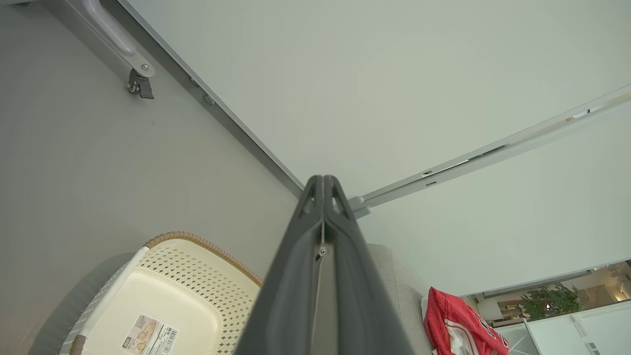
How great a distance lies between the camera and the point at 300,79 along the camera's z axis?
64.6 centimetres

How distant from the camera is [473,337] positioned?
0.509 meters

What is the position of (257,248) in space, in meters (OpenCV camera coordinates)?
(-0.168, 0.223, 0.692)

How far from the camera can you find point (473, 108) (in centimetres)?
66.3

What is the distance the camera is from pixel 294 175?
0.873 metres

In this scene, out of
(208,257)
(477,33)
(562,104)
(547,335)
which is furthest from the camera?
(547,335)

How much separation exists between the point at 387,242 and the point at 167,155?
36.59 inches

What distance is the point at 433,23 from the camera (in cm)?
53.9

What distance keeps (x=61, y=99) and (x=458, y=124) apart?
94.0 cm

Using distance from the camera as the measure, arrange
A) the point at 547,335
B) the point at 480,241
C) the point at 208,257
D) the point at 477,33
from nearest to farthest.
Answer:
1. the point at 208,257
2. the point at 477,33
3. the point at 480,241
4. the point at 547,335

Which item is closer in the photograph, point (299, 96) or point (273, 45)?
point (273, 45)

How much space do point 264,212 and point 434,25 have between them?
0.682m

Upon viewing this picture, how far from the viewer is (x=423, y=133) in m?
0.725

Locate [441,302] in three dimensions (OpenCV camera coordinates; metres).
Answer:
(0.288, 0.304, 0.545)

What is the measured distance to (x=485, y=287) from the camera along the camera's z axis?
4.205 feet

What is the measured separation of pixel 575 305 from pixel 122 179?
5428 mm

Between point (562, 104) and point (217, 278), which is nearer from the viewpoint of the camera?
point (217, 278)

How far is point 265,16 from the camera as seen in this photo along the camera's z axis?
554mm

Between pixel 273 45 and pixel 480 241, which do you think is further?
pixel 480 241

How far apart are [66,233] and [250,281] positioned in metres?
0.315

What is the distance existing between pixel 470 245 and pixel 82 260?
4.215 ft

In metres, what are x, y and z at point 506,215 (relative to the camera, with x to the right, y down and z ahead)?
(0.739, 0.175, 0.920)

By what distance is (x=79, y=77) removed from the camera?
18.67 inches
